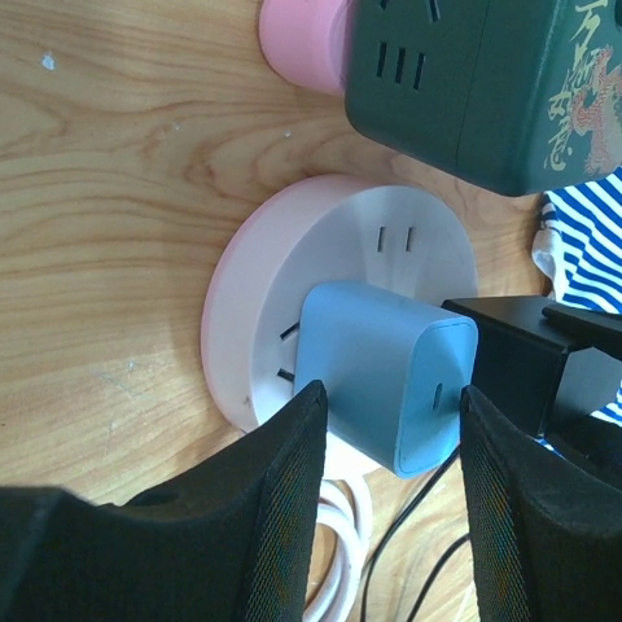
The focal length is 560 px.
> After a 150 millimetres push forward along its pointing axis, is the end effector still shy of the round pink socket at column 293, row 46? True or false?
False.
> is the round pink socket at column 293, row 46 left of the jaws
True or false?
True.
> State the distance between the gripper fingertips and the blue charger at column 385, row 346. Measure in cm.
1.7 centimetres.
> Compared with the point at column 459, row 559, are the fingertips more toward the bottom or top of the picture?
Top.
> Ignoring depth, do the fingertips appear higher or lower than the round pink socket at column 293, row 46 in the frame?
Lower.
